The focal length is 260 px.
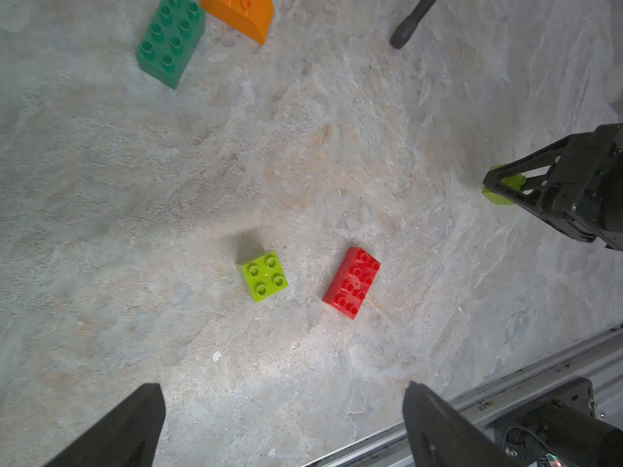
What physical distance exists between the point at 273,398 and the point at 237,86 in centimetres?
27.9

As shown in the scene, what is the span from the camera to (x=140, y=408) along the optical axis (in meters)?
0.069

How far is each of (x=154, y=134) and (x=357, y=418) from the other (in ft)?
1.089

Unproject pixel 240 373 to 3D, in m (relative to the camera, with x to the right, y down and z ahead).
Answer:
(-0.068, 0.124, 0.234)

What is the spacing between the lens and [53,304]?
178mm

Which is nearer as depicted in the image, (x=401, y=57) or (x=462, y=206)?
(x=401, y=57)

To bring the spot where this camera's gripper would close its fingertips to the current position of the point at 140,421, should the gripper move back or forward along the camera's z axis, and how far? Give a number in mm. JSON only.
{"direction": "back", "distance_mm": 24}

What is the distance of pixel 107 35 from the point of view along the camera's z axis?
198mm

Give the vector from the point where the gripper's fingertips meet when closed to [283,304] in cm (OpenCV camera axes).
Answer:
(-1.9, 1.2, 16.1)

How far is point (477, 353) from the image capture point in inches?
14.15

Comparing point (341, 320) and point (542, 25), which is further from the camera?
point (542, 25)

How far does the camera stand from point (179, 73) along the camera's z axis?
217mm

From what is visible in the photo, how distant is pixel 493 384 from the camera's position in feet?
1.212

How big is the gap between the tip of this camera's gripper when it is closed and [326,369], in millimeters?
197

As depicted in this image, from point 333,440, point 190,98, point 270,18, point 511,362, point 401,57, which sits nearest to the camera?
point 190,98

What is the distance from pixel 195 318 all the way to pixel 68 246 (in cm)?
11.1

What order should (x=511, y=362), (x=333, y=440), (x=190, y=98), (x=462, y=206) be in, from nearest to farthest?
(x=190, y=98), (x=333, y=440), (x=462, y=206), (x=511, y=362)

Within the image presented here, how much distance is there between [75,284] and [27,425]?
0.102 metres

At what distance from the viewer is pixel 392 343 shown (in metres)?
0.305

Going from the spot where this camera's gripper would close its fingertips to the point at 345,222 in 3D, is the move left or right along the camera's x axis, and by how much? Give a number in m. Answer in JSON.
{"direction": "right", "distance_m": 0.044}

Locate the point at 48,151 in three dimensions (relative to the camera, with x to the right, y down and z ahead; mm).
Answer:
(-199, -58, 180)

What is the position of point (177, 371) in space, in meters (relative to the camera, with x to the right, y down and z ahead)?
(-0.117, 0.113, 0.212)

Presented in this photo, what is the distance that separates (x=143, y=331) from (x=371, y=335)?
0.748 feet

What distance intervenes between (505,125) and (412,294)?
0.254m

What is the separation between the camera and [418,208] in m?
0.324

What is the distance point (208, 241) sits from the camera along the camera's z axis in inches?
8.90

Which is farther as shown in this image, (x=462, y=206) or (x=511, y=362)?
(x=511, y=362)
